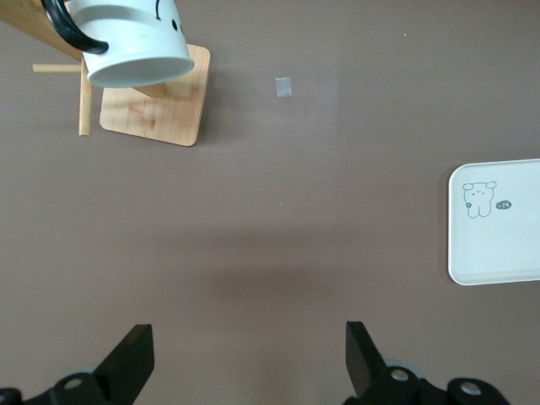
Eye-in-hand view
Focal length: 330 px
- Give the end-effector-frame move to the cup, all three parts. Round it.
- Left: 4 inches; up: 7 inches; forward: 4 inches
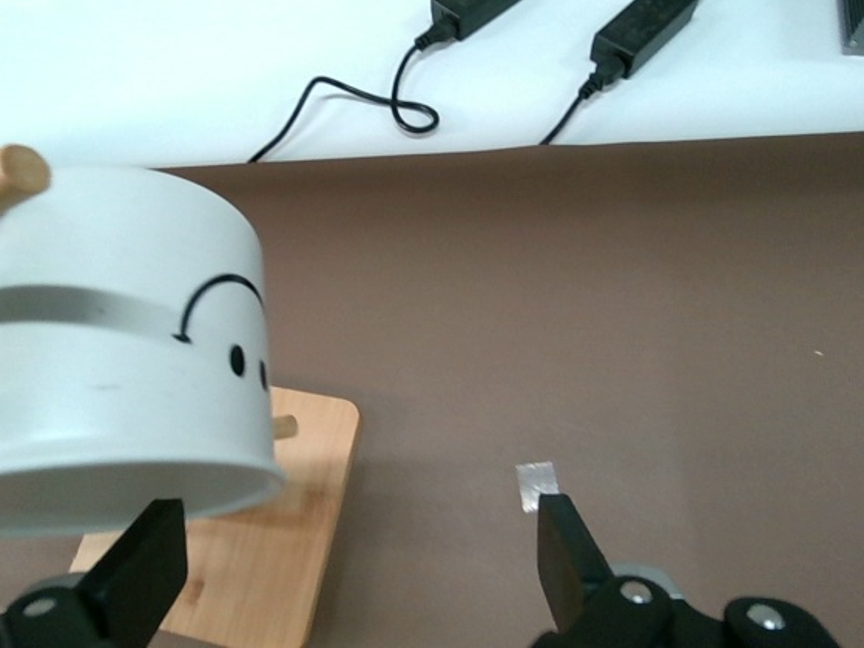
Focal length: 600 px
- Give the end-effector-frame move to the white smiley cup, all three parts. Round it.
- Left: 2 inches; up: 2 inches; back: 1 inch
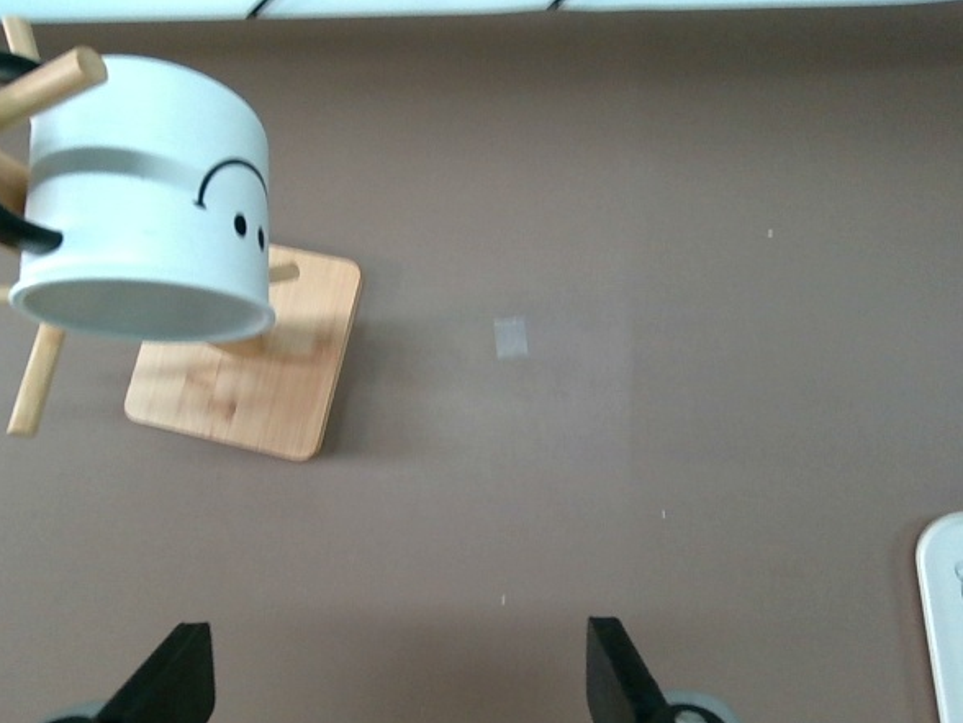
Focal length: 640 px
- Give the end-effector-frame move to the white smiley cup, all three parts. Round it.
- Left: 4 inches; up: 4 inches; forward: 2 inches
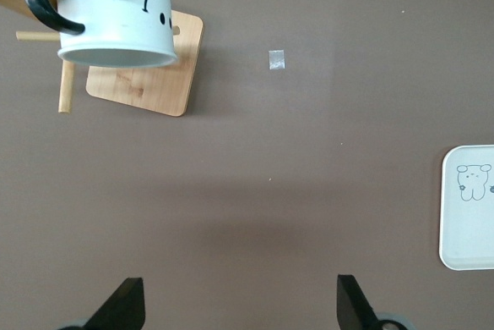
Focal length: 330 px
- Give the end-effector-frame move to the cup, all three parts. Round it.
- Left: 4 inches; up: 6 inches; forward: 4 inches
